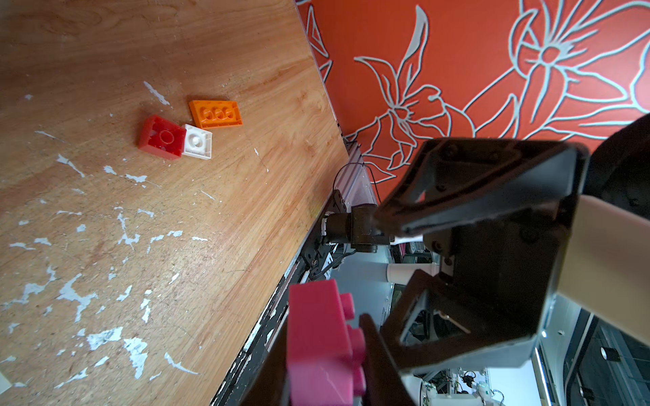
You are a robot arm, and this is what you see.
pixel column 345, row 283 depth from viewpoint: 58.2 centimetres.
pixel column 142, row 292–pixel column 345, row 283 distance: 44.1 centimetres.
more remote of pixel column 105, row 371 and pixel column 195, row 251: Pixel column 195, row 251.
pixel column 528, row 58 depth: 46.0 centimetres.
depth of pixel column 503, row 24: 44.7 centimetres.
